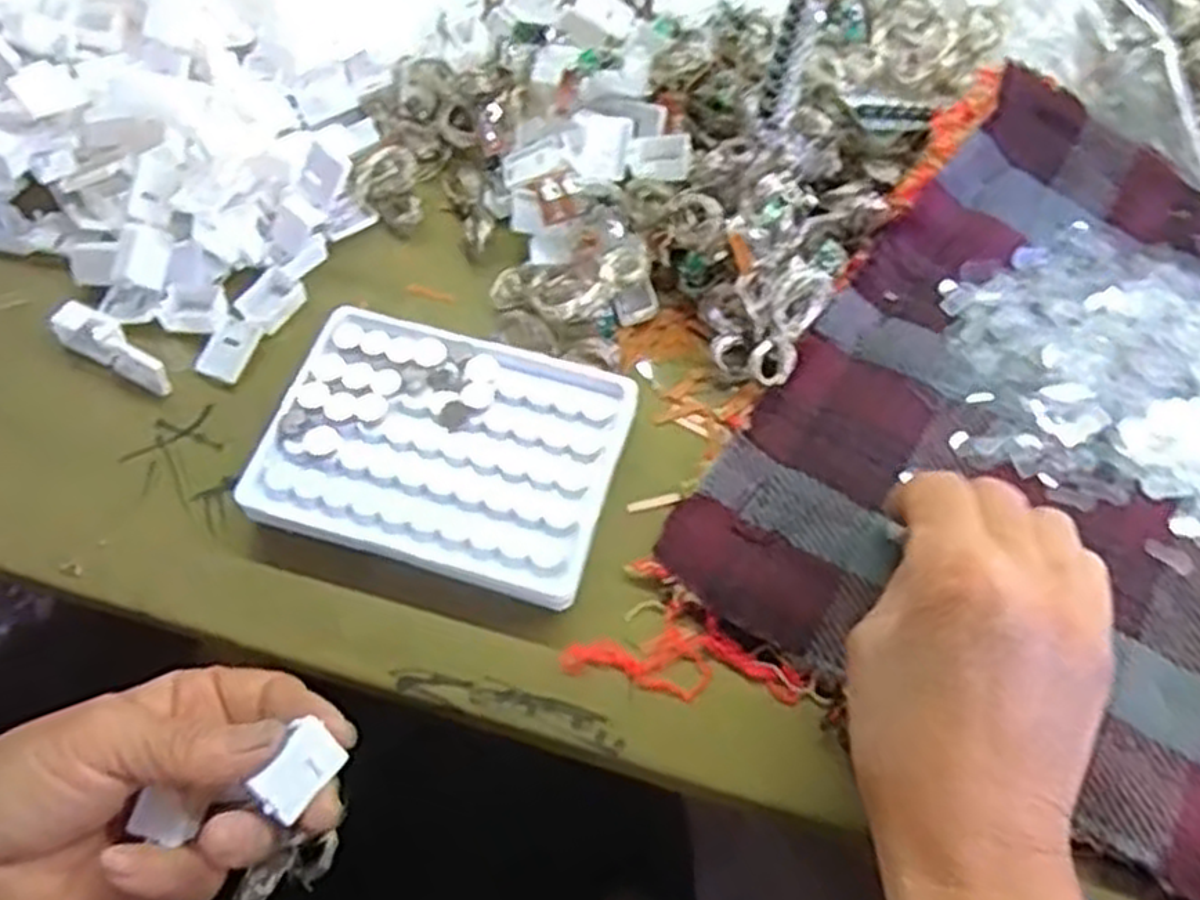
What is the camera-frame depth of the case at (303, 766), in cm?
30.9
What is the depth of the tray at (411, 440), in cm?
38.6
